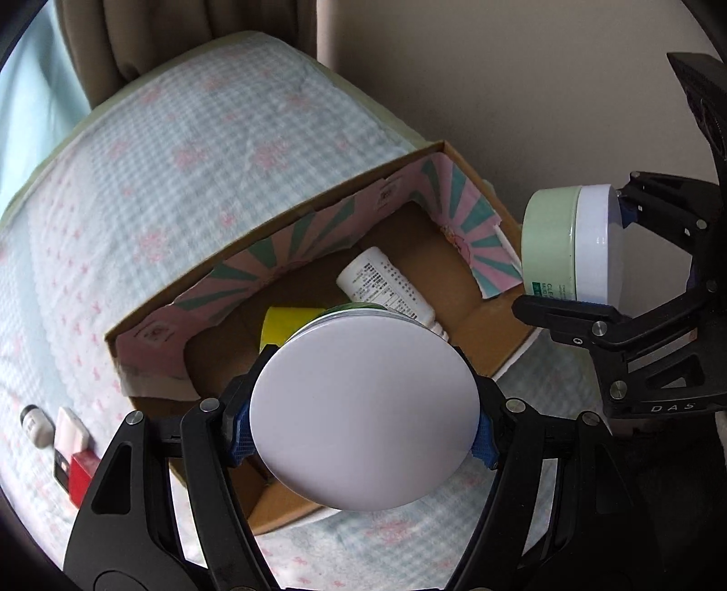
[request] Which would the camera see as farther away: the surface at 489,187 or the cardboard box located at 150,331?
(a) the surface at 489,187
(b) the cardboard box located at 150,331
[reply] a
[request] Between the cardboard box located at 150,331 and the surface at 375,223, what's the distance?
(a) 42.3 cm
(b) 22.8 cm
(c) 145.5 cm
(d) 78.5 cm
[reply] b
[request] Tell me: the surface at 544,136 or the dark green label located at 537,289, which is nearer the camera?
(a) the surface at 544,136
(b) the dark green label located at 537,289
[reply] b
[request] Quick one: depth of the surface at 504,358?
(a) 17.4 cm
(b) 25.2 cm
[reply] a
[request] What distance is the surface at 375,223 from the camera at?
(a) 27.5 cm
(b) 17.7 cm
[reply] a
[request] What distance is the surface at 284,158 from the camera at?
(a) 218.5 cm
(b) 60.6 cm
(c) 31.9 cm
(d) 115.0 cm
[reply] c
